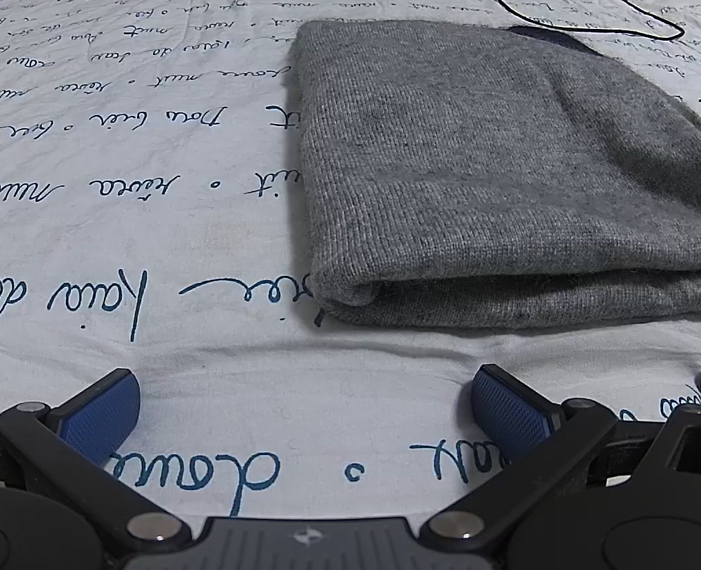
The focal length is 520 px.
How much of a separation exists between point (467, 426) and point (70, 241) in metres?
0.154

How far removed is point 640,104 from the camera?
205 millimetres

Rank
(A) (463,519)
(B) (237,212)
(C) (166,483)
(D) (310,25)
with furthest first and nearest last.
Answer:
(D) (310,25) > (B) (237,212) > (C) (166,483) > (A) (463,519)

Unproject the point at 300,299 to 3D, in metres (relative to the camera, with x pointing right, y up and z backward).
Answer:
(-0.015, -0.005, -0.160)

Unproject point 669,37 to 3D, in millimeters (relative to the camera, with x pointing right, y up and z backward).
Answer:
(403, 291, -492)

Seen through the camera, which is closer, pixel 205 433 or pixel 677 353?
pixel 205 433

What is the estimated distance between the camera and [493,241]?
0.139m

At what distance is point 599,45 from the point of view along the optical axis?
415mm

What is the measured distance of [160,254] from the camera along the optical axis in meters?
0.173

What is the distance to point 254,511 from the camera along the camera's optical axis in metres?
0.114

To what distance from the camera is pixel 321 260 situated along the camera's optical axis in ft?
0.473

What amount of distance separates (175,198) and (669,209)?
0.651ft

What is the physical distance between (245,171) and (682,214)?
0.592 ft

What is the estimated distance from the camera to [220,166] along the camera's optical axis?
0.215 m

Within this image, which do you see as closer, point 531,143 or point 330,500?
point 330,500

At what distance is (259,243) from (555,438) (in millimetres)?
125

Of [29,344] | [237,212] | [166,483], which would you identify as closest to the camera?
[166,483]

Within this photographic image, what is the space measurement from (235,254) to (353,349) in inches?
2.22

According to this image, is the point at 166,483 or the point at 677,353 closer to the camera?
the point at 166,483

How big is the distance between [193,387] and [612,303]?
0.131m

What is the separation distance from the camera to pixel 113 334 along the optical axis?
147mm

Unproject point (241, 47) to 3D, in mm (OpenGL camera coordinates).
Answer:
(-78, 172, -342)

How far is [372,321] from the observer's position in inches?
5.96
